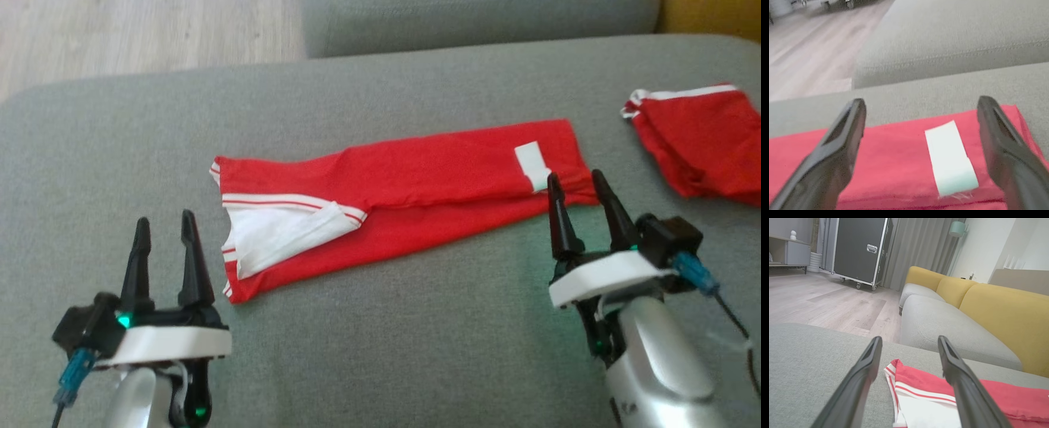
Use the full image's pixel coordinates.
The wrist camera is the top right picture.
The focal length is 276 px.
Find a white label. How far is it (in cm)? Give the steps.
Position in the image: (949, 159)
Endpoints: (932, 165), (966, 153)
Span in the image = √((966 - 932)² + (165 - 153)²) = 36 px
Actual span ≈ 2.5 cm
Distance = focal length × actual span / span in the image = 276 × 2.5 / 36 = 19.2 cm
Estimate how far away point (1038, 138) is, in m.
0.229
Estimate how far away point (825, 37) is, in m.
2.035
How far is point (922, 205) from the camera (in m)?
0.182
